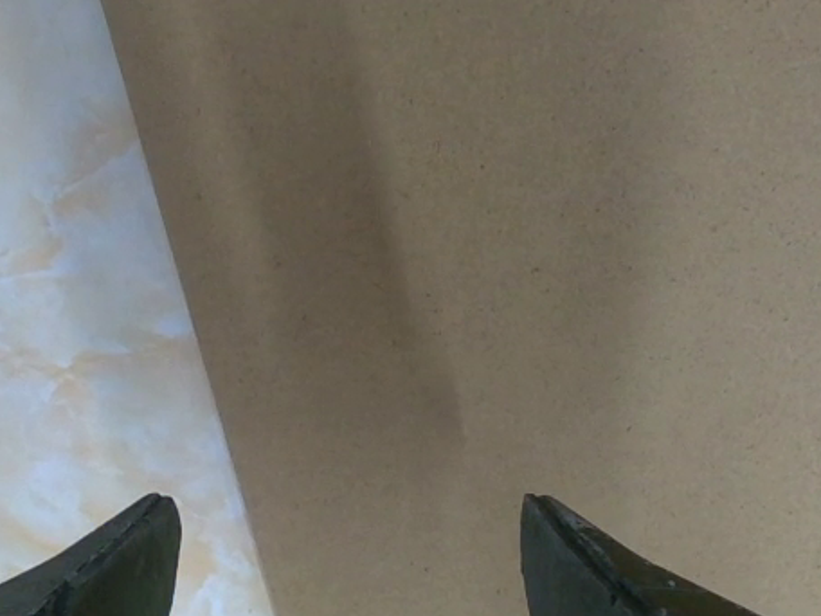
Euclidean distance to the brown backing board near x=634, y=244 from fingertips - 8 centimeters
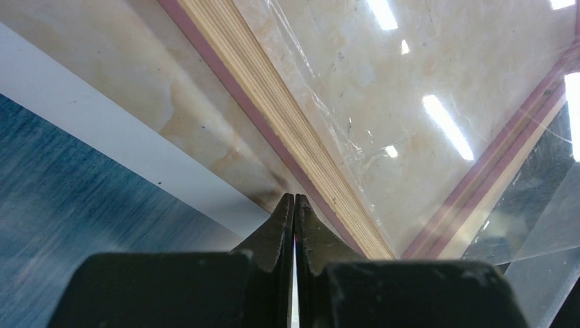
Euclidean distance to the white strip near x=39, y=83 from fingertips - 11 centimeters
